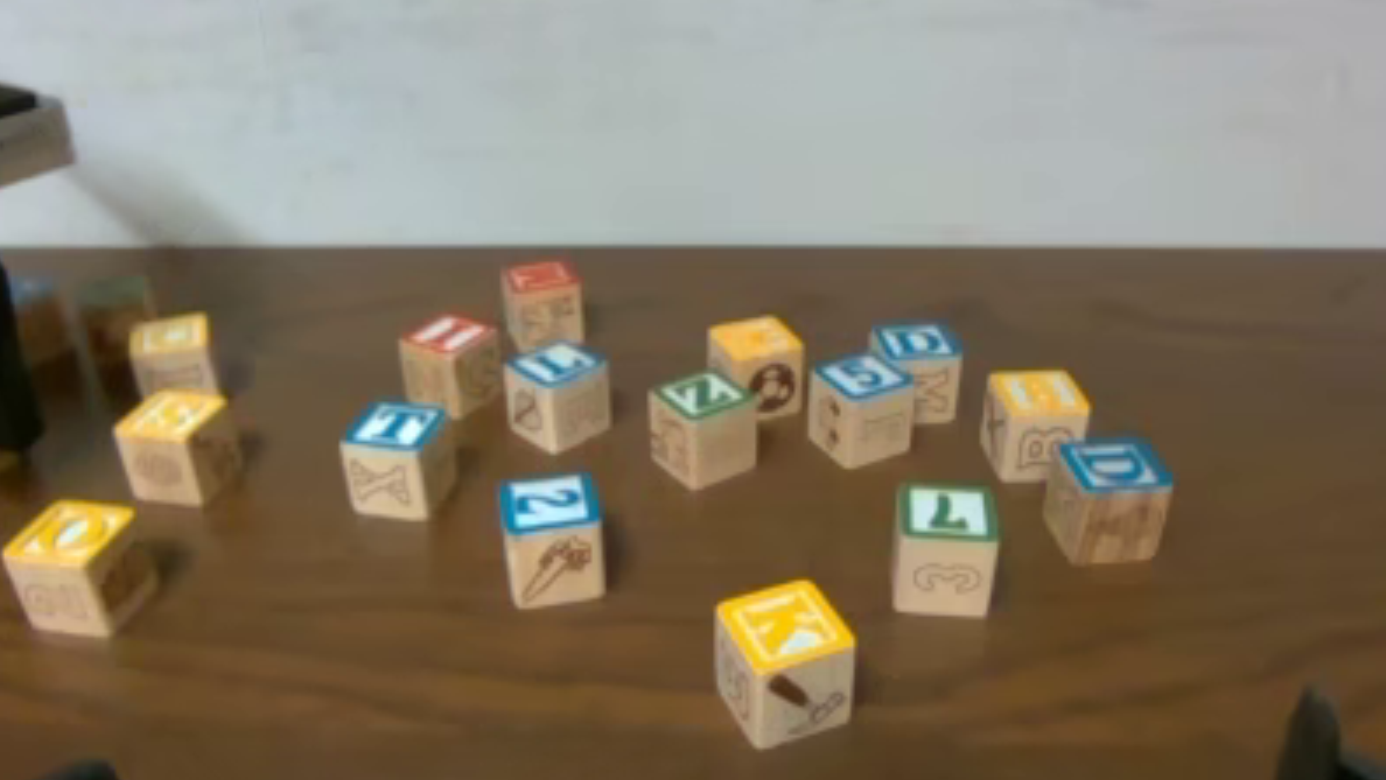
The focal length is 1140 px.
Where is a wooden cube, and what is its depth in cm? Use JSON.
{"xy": [785, 648], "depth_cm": 30.4}
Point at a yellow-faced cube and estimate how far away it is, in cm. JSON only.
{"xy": [180, 428], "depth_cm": 40.4}
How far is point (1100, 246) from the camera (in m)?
0.605
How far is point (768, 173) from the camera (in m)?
0.591
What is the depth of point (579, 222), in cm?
61.1
